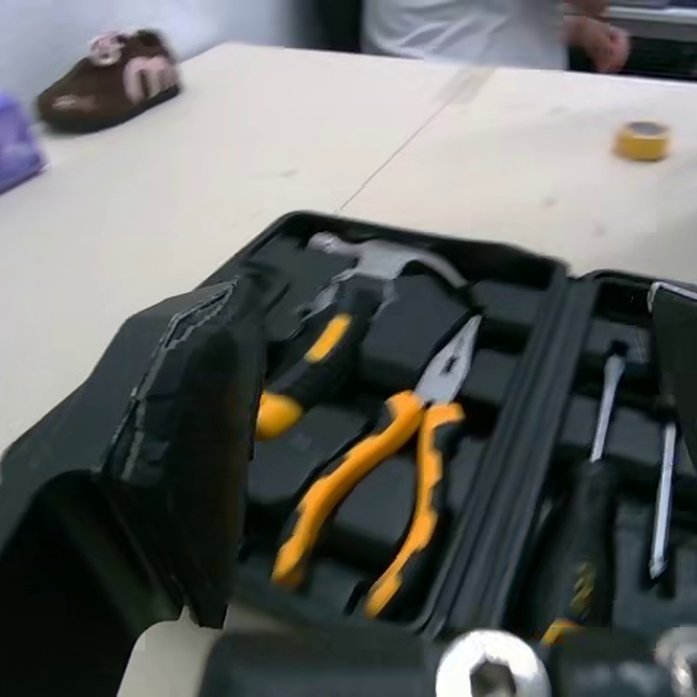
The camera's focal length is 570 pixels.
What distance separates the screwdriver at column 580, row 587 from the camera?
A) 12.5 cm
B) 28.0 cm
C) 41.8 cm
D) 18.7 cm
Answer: D
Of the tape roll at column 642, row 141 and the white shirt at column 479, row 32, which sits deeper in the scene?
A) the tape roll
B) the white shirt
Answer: B
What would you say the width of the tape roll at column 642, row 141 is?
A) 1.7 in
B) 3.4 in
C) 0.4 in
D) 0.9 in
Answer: A
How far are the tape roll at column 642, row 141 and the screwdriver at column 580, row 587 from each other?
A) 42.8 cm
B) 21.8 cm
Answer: A
